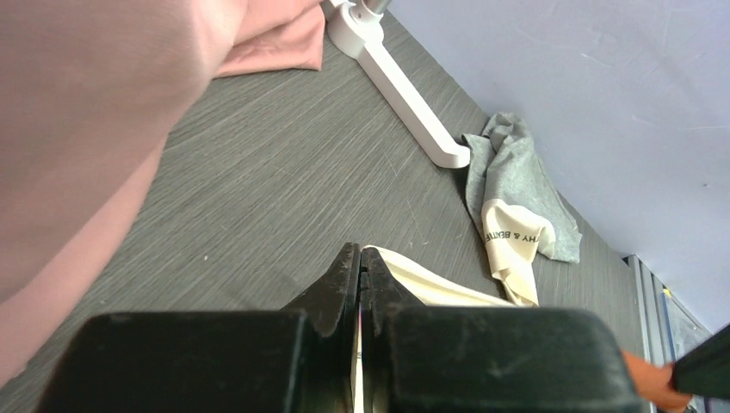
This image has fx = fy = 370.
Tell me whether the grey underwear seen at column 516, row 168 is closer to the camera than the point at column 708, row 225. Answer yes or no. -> Yes
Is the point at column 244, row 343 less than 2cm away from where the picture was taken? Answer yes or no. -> No
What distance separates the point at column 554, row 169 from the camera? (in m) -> It's 0.550m away.
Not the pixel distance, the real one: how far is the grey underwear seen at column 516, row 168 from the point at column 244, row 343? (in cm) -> ~43.3cm
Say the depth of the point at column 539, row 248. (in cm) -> Estimated at 40.8cm.
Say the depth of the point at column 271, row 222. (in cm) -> It's 24.8cm away.
